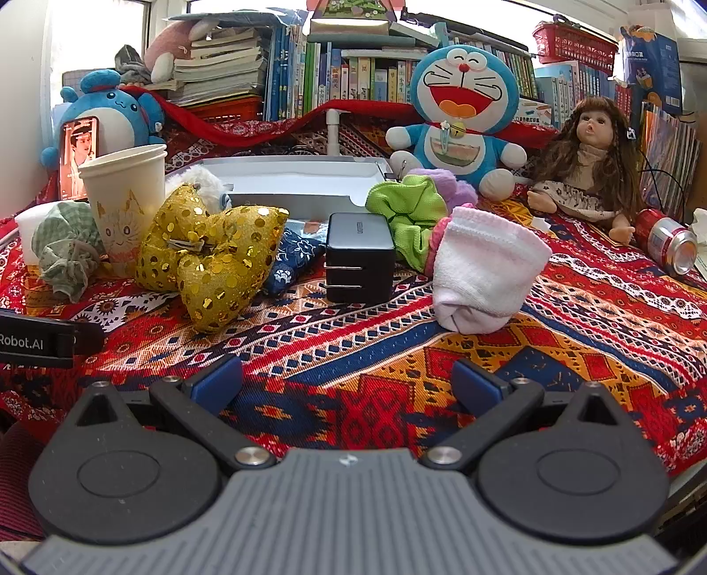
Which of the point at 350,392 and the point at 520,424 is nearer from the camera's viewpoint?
the point at 520,424

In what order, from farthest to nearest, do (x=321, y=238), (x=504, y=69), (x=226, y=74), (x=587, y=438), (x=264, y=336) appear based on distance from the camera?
(x=226, y=74) > (x=504, y=69) > (x=321, y=238) > (x=264, y=336) > (x=587, y=438)

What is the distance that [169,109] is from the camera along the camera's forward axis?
0.506 metres

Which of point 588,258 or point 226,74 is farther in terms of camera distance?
point 226,74

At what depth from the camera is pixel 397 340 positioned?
0.574 feet

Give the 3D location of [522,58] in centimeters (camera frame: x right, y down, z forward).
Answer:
(38.6, -50.3, 53.5)

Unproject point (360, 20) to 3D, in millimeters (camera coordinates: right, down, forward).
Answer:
(21, -542, 522)

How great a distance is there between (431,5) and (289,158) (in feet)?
2.014

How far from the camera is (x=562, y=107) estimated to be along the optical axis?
53.1 cm

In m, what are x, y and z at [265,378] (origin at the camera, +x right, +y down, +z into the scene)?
(-0.040, 0.046, 0.149)

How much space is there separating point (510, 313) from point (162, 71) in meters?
0.719

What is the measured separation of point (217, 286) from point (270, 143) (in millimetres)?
507

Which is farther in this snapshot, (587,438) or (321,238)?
(321,238)

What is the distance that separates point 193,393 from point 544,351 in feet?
0.586

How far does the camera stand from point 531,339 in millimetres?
174

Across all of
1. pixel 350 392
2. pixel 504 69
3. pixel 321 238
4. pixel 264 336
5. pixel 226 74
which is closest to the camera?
pixel 350 392

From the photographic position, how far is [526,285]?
6.54 inches

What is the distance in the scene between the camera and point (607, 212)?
37.1 cm

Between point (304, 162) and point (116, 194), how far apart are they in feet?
1.110

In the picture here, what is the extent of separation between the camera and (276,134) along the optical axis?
0.572m

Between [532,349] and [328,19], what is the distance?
0.739 m

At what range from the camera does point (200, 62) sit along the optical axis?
49.8cm

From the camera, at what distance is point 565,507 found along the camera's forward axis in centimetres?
3.6
